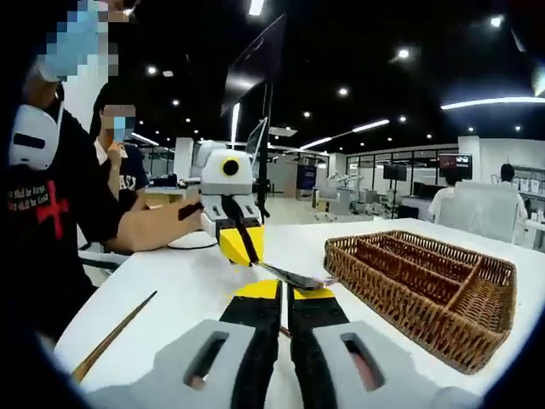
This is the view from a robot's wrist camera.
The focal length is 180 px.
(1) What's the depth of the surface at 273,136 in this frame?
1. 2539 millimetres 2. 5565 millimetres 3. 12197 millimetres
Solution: 2.
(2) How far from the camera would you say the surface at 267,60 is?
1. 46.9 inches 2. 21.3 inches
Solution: 2.
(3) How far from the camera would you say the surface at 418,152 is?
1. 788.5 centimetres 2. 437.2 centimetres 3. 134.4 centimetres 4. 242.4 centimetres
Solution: 2.
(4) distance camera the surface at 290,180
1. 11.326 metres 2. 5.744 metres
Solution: 2.
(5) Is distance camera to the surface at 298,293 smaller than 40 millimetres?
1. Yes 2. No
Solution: 2.
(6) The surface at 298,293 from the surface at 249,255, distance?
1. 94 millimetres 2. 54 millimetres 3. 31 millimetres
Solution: 1.
